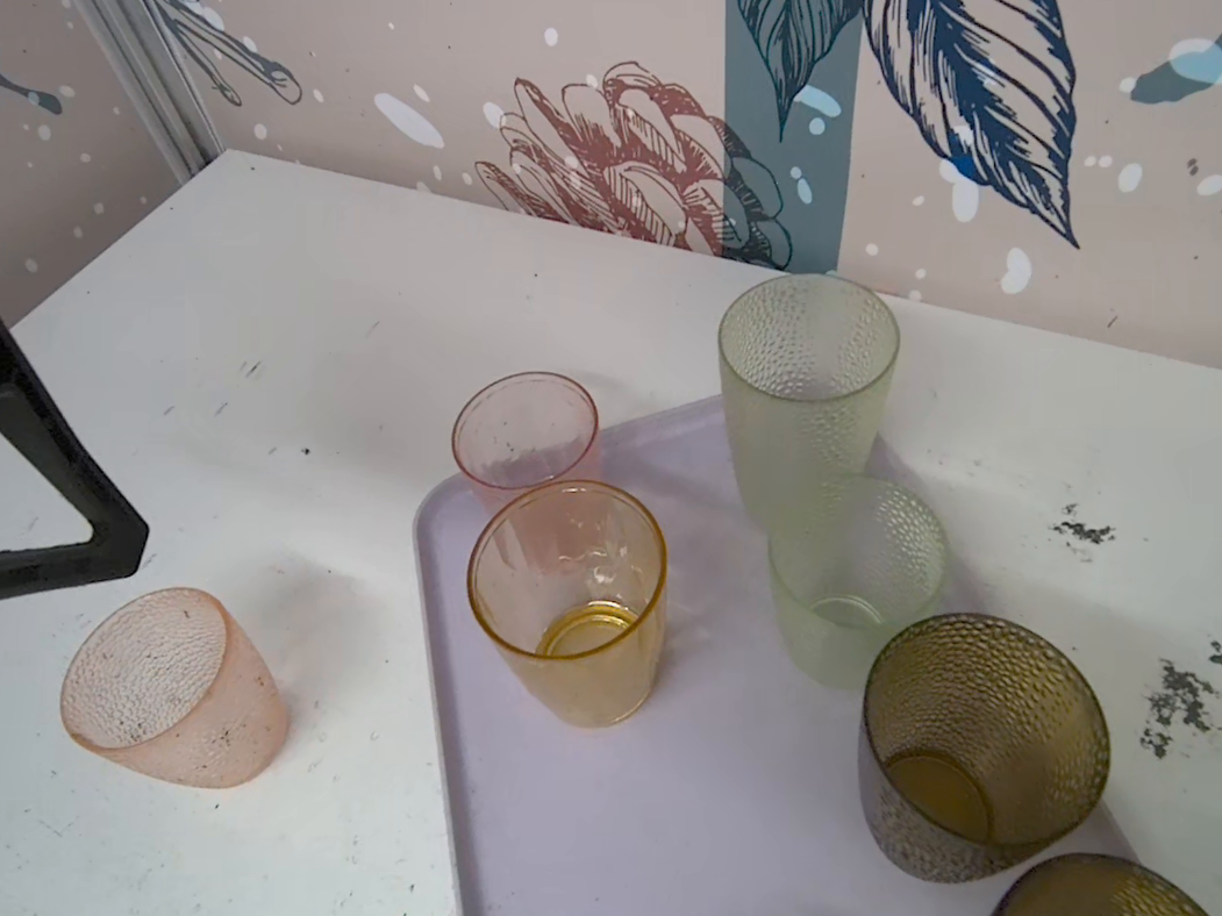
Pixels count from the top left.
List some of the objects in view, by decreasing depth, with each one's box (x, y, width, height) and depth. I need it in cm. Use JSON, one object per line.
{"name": "pink glass cup", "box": [452, 372, 148, 141], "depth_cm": 43.0}
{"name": "clear frosted glass cup", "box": [719, 274, 181, 257], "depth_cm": 40.1}
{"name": "clear frosted glass cup", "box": [467, 481, 200, 246], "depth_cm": 39.9}
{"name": "brown glass cup", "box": [60, 587, 228, 201], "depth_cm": 38.9}
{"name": "brown glass cup", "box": [859, 614, 250, 268], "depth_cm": 32.8}

